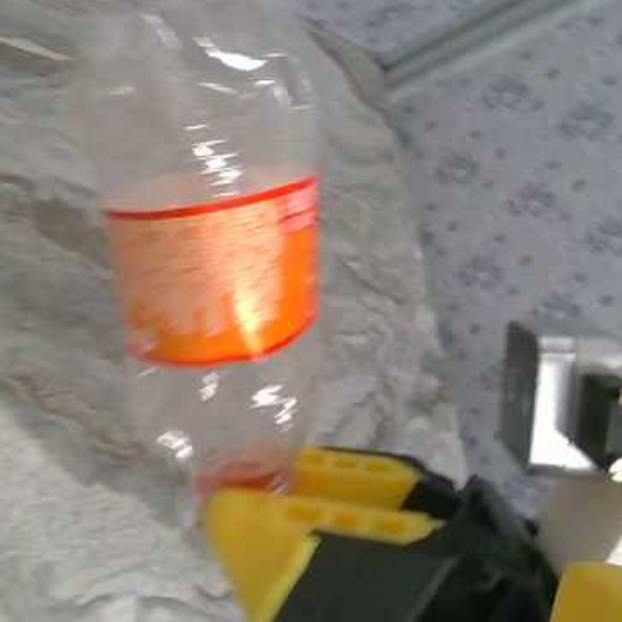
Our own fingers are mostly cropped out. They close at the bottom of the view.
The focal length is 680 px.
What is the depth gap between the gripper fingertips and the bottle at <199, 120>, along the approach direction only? 9.1 cm.
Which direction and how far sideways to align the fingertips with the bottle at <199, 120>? Left by 0.6 cm.
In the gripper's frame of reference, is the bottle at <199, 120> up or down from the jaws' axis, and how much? Up by 5.3 cm.
